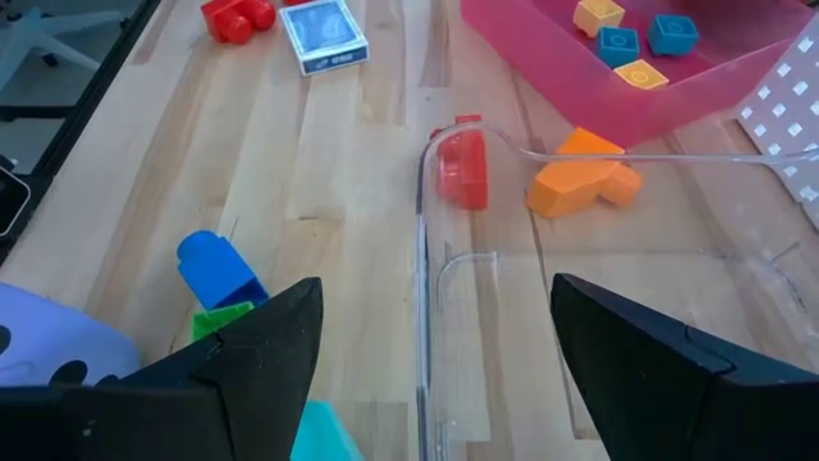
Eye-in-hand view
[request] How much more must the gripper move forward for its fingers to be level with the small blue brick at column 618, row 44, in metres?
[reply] 0.31 m.
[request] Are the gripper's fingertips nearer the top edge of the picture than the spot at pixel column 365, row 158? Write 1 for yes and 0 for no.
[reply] 0.
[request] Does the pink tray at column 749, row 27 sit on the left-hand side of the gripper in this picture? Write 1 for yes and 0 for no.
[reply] 0
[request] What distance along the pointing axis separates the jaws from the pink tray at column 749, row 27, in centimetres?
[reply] About 30 cm, forward only.
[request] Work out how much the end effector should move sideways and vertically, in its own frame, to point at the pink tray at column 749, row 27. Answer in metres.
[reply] To center the pink tray at column 749, row 27 on the tool axis, the gripper moves 0.28 m to the right and 0.09 m up.
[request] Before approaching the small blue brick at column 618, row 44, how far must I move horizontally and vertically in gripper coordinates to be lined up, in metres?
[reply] The in-plane displacement from the gripper axis to the small blue brick at column 618, row 44 amounts to 0.18 m to the right and 0.08 m up.
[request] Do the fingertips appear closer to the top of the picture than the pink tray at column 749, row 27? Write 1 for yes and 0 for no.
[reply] 0.
